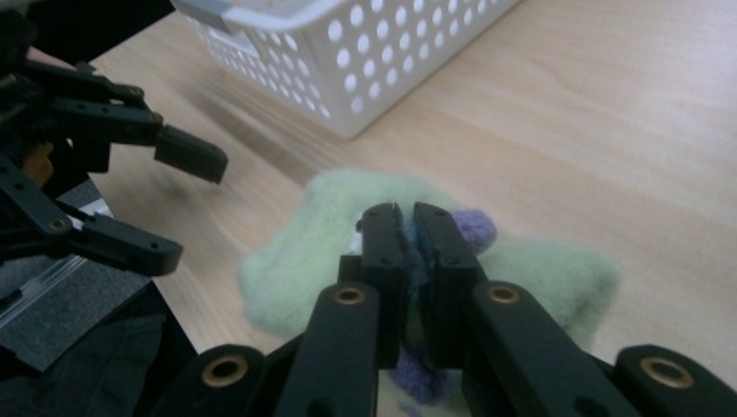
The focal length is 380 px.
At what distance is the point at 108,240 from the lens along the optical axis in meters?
0.162

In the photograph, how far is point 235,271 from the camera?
0.660 ft

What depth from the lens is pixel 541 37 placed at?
25.6 centimetres

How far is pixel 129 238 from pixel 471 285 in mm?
152

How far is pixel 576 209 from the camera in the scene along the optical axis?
0.173 meters

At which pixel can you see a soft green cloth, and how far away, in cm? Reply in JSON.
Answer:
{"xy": [303, 261], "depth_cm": 15.8}

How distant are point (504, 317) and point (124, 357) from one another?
299 mm

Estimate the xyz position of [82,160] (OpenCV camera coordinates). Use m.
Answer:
(-0.164, -0.027, 0.215)

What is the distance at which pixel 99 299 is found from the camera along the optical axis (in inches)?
43.23

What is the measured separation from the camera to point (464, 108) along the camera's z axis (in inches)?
9.15

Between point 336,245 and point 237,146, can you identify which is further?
point 237,146

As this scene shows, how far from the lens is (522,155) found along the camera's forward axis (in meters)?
0.200

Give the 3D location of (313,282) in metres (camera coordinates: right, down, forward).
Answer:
(-0.021, 0.029, 0.147)

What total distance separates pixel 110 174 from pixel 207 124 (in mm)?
83

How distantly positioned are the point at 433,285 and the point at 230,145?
231mm

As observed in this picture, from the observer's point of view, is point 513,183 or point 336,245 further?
point 513,183

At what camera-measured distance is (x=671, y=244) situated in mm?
152

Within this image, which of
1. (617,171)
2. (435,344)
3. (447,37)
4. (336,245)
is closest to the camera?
(435,344)
